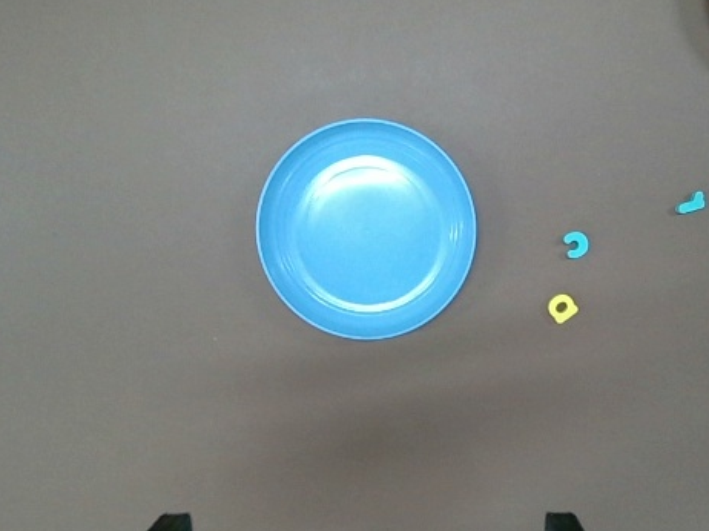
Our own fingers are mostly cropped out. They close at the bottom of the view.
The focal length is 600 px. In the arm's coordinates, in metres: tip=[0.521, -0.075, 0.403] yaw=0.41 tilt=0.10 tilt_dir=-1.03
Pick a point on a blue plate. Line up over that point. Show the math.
Blue plate: pixel (364, 211)
Where the gripper would land: (391, 286)
Offset right in the image ≈ -0.023 m
Offset up in the image ≈ 0.071 m
Image right, in the arm's axes = (cos(yaw), sin(yaw)) = (cos(0.41), sin(0.41)) = (0.917, 0.399)
Image up, in the arm's axes = (-sin(yaw), cos(yaw)) = (-0.399, 0.917)
Move = offset right × image right + offset up × image up = -0.023 × (0.917, 0.399) + 0.071 × (-0.399, 0.917) = (-0.049, 0.056) m
Goal = tip + move = (0.521, -0.075) + (-0.049, 0.056) = (0.472, -0.019) m
Length of the move = √((-0.049)² + 0.056²) = 0.074 m
Already lined up (within 0.02 m)? 0.074 ≥ 0.02, so no
